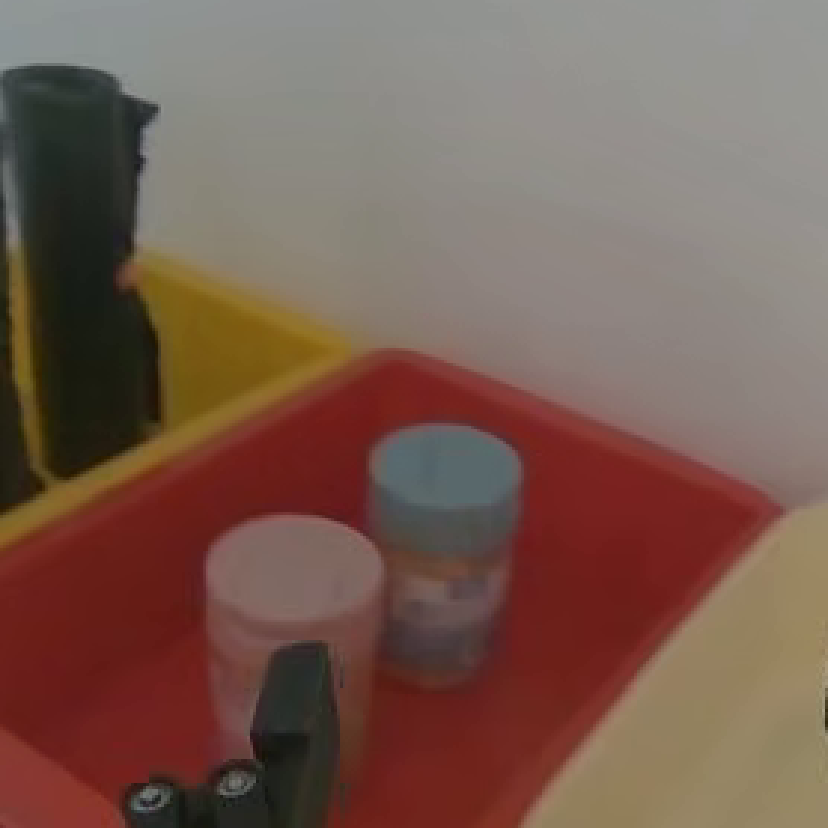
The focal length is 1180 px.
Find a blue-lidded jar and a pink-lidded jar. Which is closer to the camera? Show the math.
Blue-lidded jar: pixel (448, 481), depth ≈ 37.4 cm
Pink-lidded jar: pixel (287, 576), depth ≈ 32.5 cm
Comparison: 32.5 < 37.4
Closer to the camera: pink-lidded jar
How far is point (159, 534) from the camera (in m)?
0.387
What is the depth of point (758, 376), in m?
0.434
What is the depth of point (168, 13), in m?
0.512
